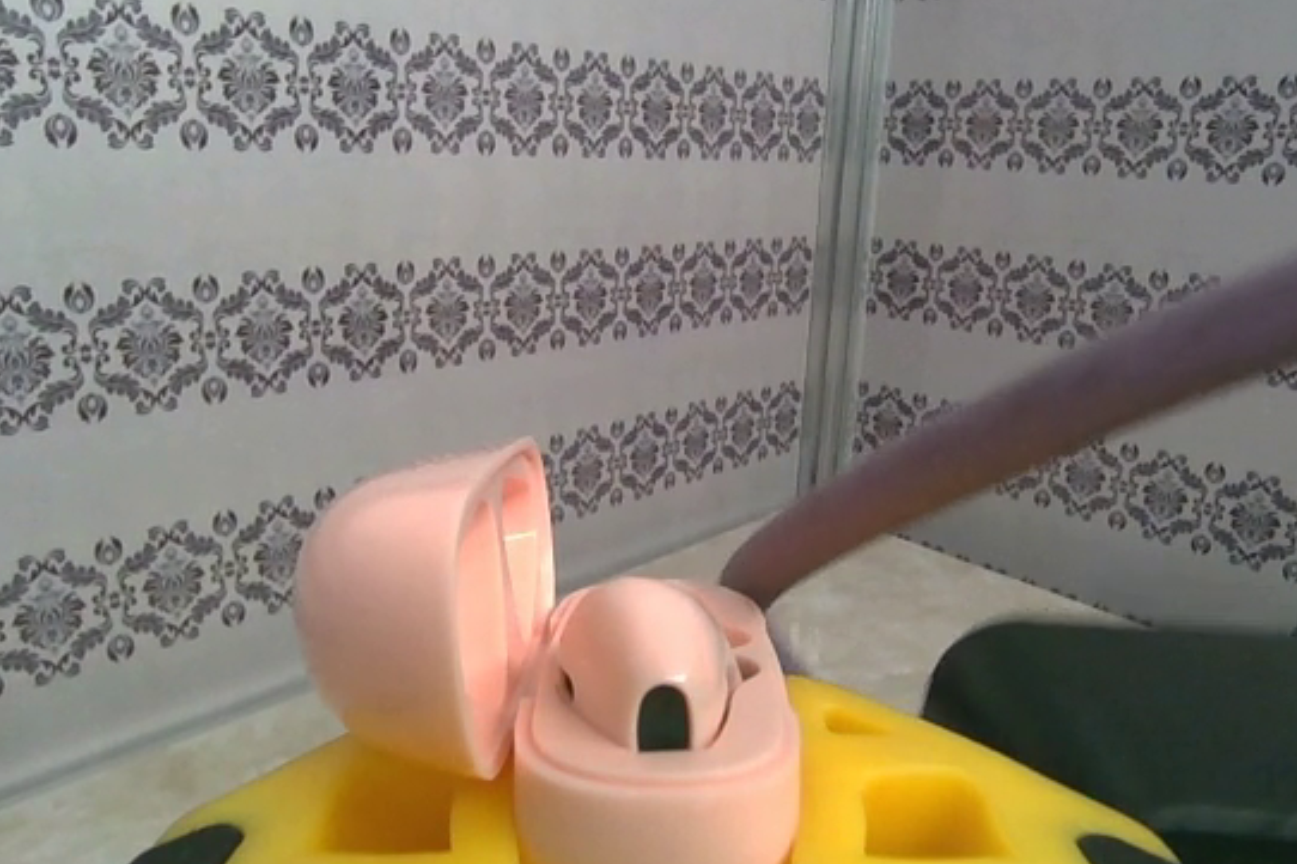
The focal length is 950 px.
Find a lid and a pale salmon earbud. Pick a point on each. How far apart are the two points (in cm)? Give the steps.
Lid: pixel (422, 599), depth: about 6.2 cm
Pale salmon earbud: pixel (647, 664), depth: about 6.4 cm
Offset across the image: about 1.6 cm
Depth offset = 6.4 - 6.2 = 0.2 cm
Distance = sqrt(offset across the image^2 + depth offset^2) = sqrt(1.6^2 + 0.2^2) = 1.6 cm
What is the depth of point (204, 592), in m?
0.526
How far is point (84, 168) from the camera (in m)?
0.446
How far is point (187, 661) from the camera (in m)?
0.526
